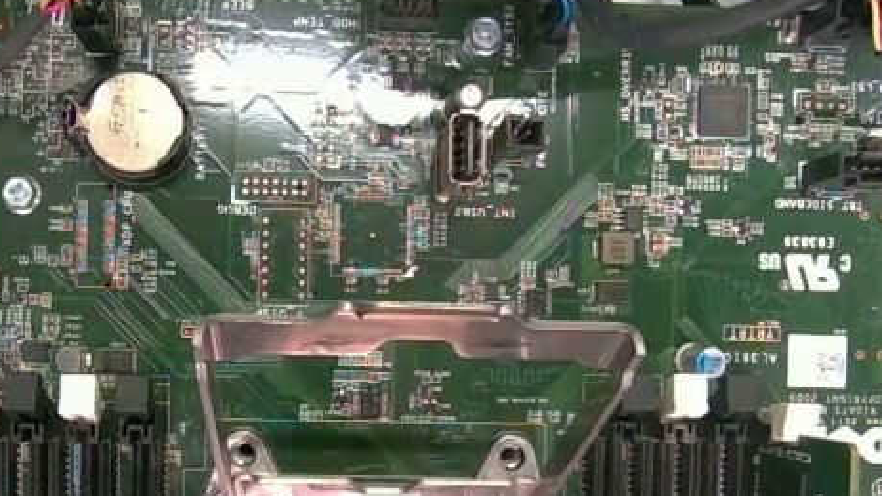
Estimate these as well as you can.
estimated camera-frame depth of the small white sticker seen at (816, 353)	16 centimetres
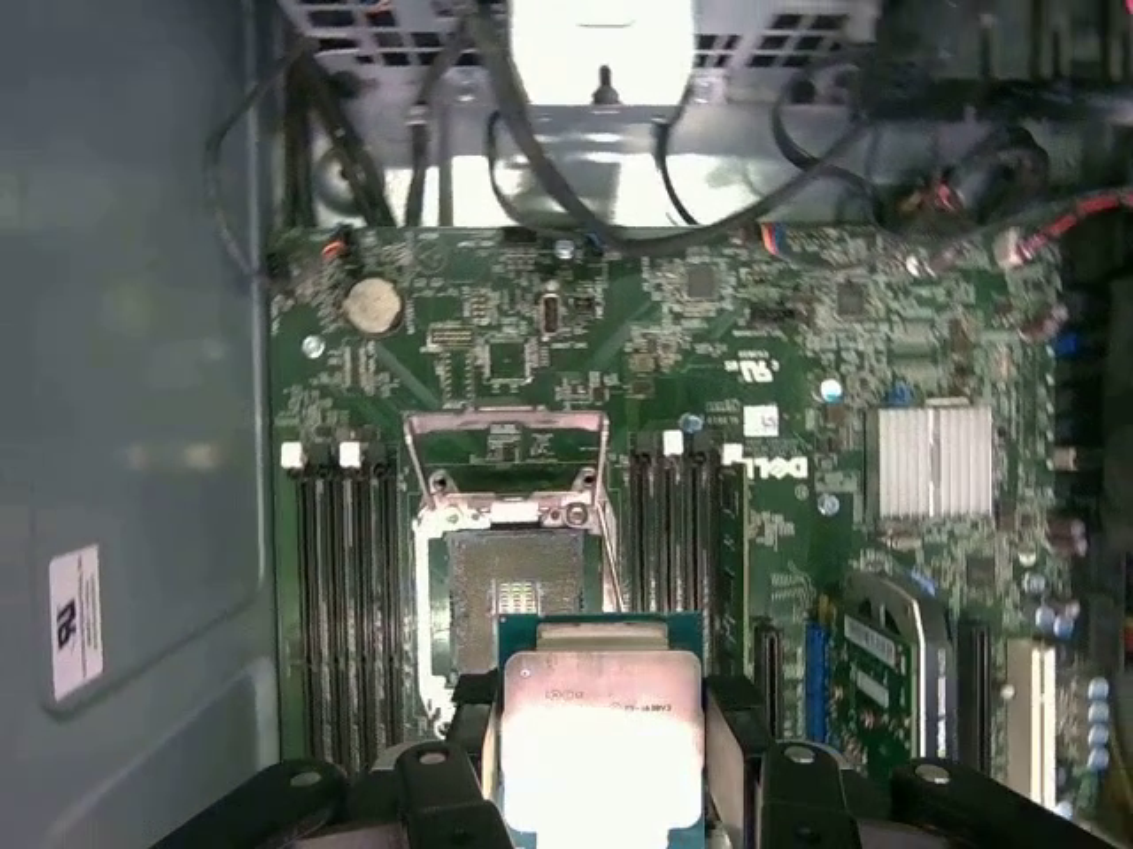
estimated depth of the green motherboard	27 centimetres
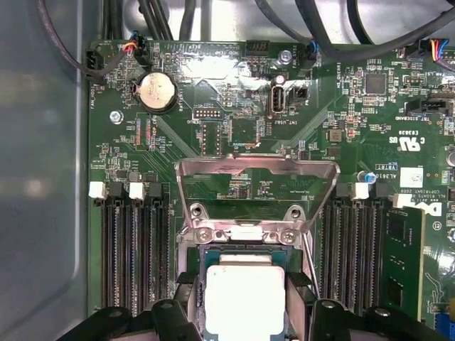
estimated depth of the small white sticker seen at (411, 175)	16 centimetres
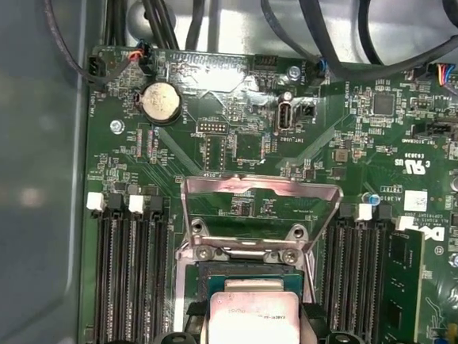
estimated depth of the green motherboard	18 centimetres
